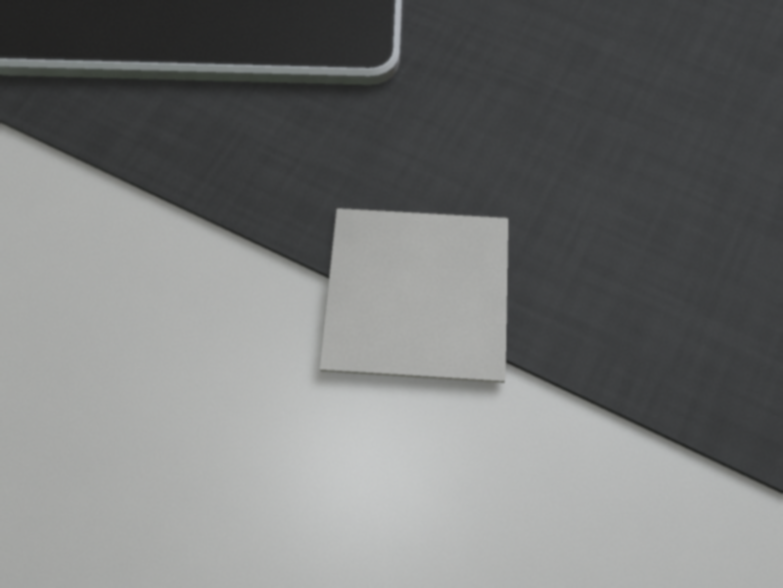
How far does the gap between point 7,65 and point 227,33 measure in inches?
3.08

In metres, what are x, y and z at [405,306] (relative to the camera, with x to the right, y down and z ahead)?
(0.004, 0.004, 0.294)

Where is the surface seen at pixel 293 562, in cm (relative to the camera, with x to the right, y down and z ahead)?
(-2.8, 7.6, 26.6)

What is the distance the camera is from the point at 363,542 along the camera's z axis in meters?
0.268

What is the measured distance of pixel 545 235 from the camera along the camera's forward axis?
1.006ft

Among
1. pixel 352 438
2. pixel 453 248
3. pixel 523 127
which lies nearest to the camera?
pixel 352 438

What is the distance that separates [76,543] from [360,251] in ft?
0.402

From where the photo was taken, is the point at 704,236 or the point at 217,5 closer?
the point at 704,236

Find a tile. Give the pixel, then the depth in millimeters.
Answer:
(417, 296), 295 millimeters

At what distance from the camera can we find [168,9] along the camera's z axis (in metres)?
0.337

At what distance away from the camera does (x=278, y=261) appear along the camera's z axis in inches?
12.05

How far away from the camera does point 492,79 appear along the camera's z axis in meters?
0.333

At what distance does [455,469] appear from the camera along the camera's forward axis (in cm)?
27.7

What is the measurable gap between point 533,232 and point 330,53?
0.317ft

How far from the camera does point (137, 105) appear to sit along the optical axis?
329 millimetres

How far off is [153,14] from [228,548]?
0.627ft

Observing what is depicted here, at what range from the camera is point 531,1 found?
1.143 ft

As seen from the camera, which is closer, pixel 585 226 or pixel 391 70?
pixel 585 226
